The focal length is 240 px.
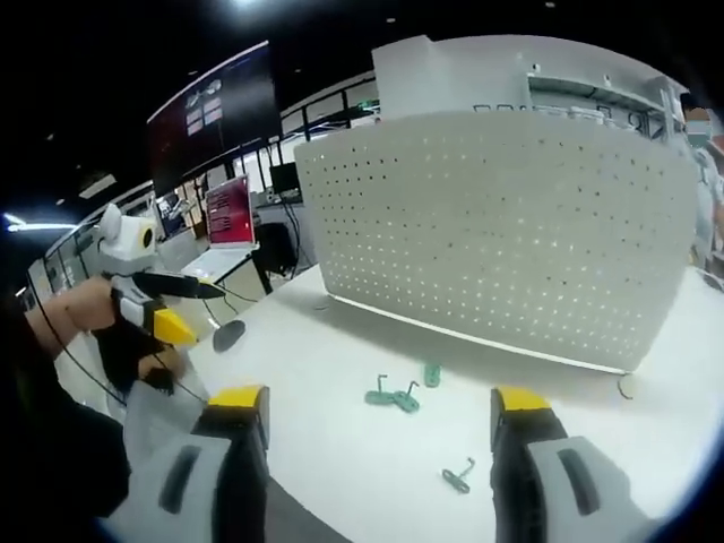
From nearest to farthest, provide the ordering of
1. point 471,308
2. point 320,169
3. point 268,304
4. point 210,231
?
point 471,308, point 320,169, point 268,304, point 210,231

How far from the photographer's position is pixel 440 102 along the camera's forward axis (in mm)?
2104

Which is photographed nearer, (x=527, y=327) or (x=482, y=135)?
(x=482, y=135)

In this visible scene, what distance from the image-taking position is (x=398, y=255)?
16.23 inches

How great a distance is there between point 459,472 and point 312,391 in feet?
0.845

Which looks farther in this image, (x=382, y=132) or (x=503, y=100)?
(x=503, y=100)

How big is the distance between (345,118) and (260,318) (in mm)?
4200

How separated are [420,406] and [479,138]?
373 millimetres

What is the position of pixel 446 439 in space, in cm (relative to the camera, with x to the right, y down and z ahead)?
(9.1, 21.2, 25.3)

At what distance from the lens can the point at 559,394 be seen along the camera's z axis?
0.258 m

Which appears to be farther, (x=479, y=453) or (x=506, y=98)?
(x=506, y=98)

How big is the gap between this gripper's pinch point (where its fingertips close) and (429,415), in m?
0.224

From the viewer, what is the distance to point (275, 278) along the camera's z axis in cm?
262.9

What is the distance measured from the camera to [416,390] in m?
0.334

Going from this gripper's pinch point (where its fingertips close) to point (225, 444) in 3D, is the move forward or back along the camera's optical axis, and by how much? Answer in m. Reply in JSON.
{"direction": "back", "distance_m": 0.075}

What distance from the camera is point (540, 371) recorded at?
1.008ft

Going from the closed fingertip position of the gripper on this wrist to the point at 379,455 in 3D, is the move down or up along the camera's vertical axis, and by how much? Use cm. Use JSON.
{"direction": "down", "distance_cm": 17.4}

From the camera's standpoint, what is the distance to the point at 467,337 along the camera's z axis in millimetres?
413

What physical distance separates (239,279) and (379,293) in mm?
2979

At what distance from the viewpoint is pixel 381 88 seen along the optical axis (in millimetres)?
2272

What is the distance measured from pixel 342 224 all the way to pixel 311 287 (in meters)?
0.272

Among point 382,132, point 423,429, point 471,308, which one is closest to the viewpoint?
point 423,429

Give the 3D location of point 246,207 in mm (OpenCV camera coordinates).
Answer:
(-421, -226, 668)

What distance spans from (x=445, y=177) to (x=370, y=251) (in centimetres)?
20.4

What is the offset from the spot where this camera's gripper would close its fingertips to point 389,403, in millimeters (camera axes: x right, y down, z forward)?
(8, 131, 193)

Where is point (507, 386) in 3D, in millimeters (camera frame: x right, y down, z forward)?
(202, 168, 304)

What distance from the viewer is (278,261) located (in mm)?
2664
